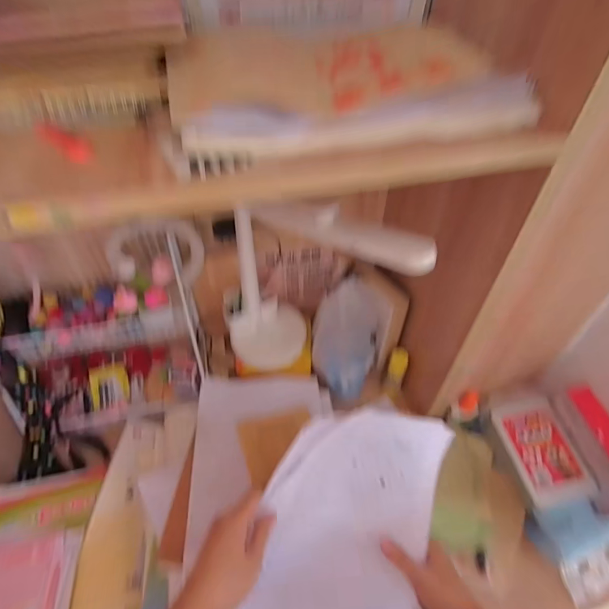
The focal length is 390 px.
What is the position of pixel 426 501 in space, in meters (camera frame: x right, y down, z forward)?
(0.149, 0.240, 0.480)

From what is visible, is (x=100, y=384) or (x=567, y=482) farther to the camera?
(x=100, y=384)

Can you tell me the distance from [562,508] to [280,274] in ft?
1.841

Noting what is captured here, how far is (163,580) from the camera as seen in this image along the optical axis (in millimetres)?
486

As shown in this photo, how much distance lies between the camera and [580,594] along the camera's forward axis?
0.544 m

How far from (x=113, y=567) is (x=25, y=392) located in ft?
0.944

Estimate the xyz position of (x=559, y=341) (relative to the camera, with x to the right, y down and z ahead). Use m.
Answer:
(0.381, 0.055, 0.585)

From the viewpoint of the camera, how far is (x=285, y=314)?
74.3 centimetres

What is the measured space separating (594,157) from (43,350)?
71.9 centimetres

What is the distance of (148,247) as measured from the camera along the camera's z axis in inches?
23.69

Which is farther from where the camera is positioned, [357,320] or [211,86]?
[357,320]

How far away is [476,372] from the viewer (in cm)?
58.9

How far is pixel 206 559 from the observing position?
14.88 inches

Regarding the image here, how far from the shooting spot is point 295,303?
0.798 m

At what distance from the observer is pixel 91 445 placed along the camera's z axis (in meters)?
0.664

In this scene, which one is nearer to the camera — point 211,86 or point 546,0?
point 211,86

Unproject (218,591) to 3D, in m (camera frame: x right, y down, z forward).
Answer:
(-0.079, 0.263, 0.360)

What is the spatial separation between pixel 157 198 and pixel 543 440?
0.617 metres

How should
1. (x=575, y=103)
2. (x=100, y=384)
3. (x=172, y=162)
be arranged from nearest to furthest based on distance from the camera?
1. (x=172, y=162)
2. (x=575, y=103)
3. (x=100, y=384)

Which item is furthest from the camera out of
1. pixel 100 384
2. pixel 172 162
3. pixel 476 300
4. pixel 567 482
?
pixel 100 384

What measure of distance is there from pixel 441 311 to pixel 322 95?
1.162ft

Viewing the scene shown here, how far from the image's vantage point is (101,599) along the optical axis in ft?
1.577

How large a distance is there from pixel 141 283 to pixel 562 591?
29.55 inches
